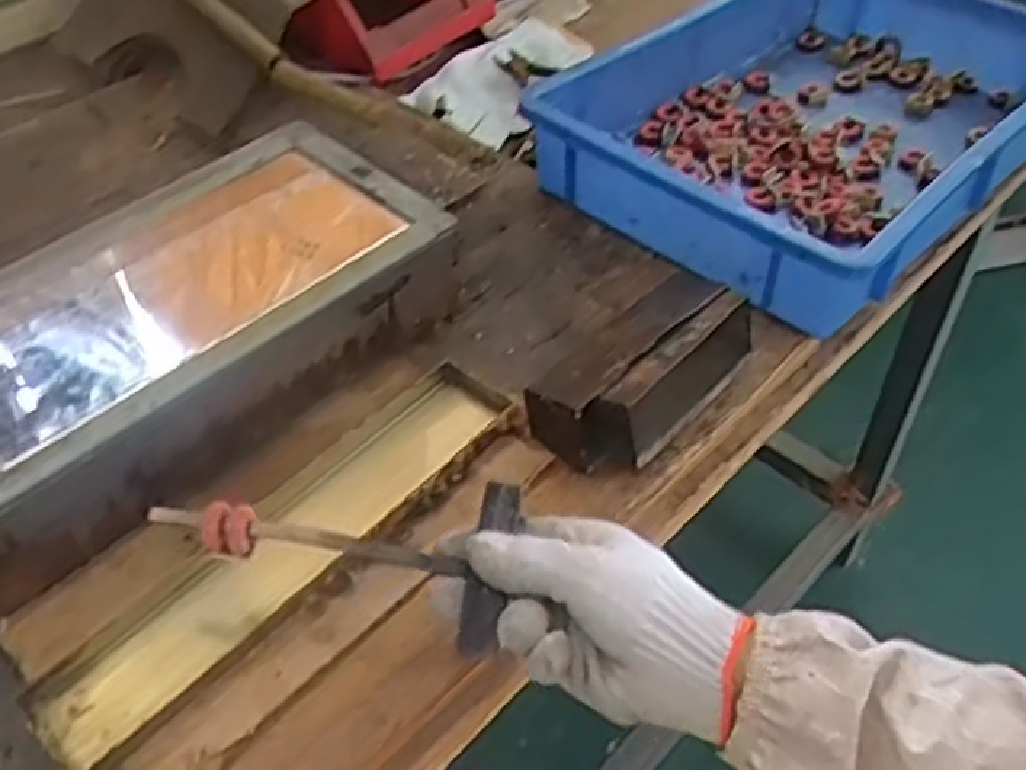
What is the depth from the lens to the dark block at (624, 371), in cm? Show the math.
Edges: (555, 455), (732, 292)
Real span across the view: about 14.5 cm
Span in pixels = sqrt((732 - 555)^2 + (455 - 292)^2) = 241 px
Focal length: about 1000 px
Distance from the camera = focal length * real span / span in pixels = 1000 * 14.5 / 241 = 60.2 cm
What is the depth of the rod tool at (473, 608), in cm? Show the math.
Edges: (148, 523), (523, 497)
Real span across the view: about 18.1 cm
Span in pixels = sqrt((523 - 148)^2 + (523 - 497)^2) = 376 px
Distance from the camera = focal length * real span / span in pixels = 1000 * 18.1 / 376 = 48.1 cm
